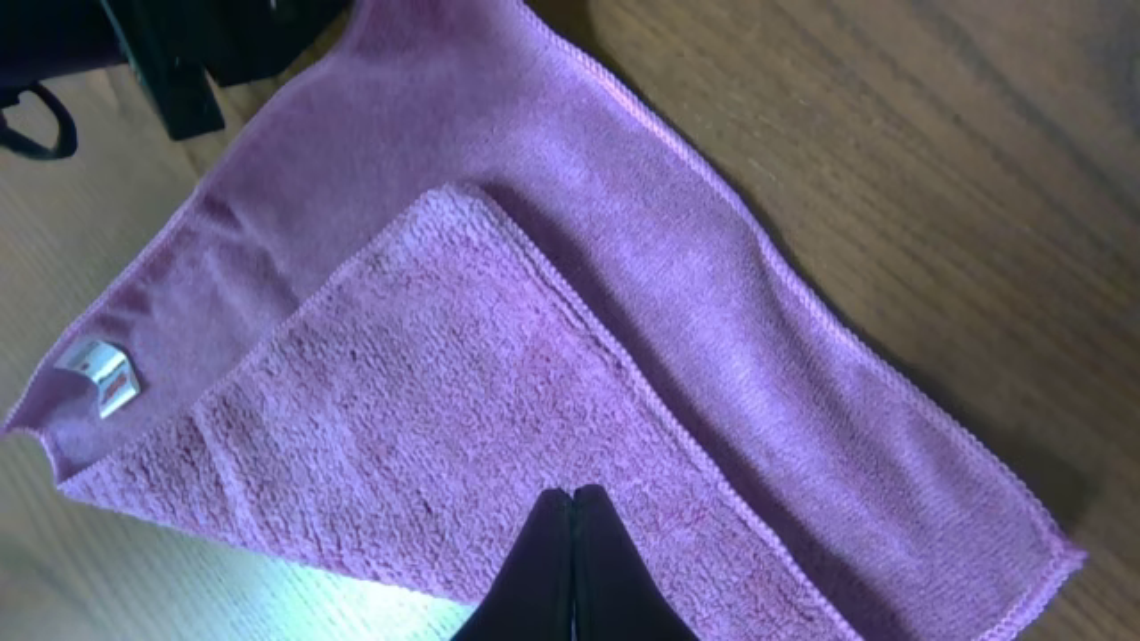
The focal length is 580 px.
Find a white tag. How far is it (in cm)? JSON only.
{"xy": [93, 357], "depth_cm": 25.7}
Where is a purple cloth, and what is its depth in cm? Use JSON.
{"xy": [394, 381], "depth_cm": 22.1}
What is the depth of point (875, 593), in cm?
18.1
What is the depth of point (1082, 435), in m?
0.17
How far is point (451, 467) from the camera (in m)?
0.22
